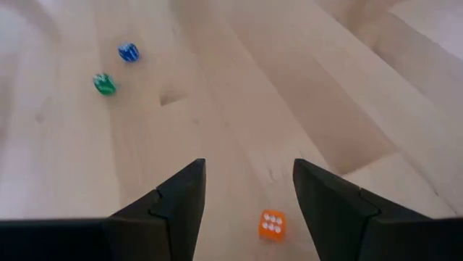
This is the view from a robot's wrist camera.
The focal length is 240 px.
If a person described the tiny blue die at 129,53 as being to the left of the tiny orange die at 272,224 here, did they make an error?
No

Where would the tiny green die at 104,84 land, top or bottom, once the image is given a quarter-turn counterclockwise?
Bottom

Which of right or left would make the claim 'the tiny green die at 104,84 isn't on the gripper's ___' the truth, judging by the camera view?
Right

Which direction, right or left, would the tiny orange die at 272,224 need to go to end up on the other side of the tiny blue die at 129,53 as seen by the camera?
Left

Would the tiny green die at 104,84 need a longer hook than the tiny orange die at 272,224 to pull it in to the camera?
Yes

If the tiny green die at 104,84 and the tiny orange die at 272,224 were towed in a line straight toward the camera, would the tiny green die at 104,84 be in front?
No

